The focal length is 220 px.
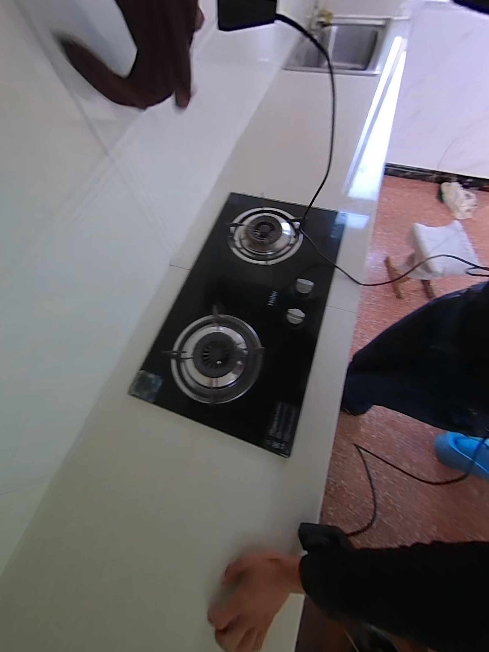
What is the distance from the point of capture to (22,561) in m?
0.363

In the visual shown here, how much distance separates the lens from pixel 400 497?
97.7 cm

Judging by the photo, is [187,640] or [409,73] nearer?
[187,640]

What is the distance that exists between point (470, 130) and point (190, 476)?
2373 mm

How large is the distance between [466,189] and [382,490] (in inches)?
79.29

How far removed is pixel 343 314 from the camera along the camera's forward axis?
580mm

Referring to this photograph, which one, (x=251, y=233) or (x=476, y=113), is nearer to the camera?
(x=251, y=233)

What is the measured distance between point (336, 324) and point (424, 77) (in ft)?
5.480

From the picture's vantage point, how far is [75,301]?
594 millimetres

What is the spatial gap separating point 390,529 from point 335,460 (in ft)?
0.982

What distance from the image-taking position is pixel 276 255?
0.638 metres

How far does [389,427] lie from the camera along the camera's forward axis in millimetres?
1089

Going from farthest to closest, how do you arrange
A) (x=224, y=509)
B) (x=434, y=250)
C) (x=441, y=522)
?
1. (x=434, y=250)
2. (x=441, y=522)
3. (x=224, y=509)

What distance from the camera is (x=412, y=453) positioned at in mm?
1039

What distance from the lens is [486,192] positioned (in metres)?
1.507

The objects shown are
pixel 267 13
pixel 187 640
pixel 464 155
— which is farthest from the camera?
pixel 464 155

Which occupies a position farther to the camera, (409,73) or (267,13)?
(409,73)

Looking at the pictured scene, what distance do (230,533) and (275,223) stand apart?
76.7 cm

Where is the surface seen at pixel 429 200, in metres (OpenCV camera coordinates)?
(1.337, -0.904, 1.565)

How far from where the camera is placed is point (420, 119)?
4.531 feet

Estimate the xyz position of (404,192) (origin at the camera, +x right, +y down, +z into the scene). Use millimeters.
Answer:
(1177, -983, 1602)

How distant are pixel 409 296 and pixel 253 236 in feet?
3.929

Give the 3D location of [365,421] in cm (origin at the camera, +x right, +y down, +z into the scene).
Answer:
(62.1, 48.9, 111.4)
